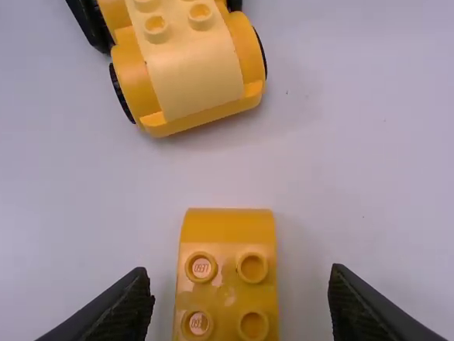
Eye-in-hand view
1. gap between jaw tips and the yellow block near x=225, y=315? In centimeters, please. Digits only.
1.0
